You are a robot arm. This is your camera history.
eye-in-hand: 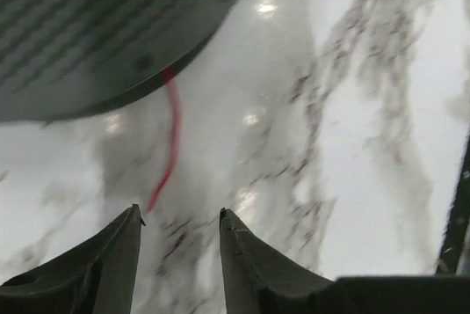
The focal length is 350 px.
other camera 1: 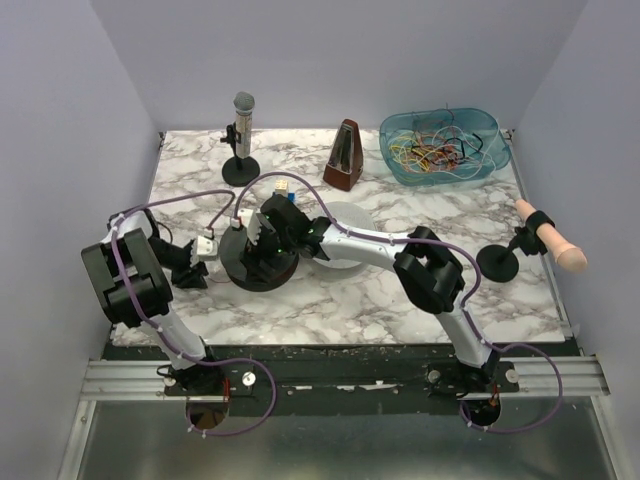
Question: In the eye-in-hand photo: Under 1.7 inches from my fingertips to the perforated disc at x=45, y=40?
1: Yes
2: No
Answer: 2

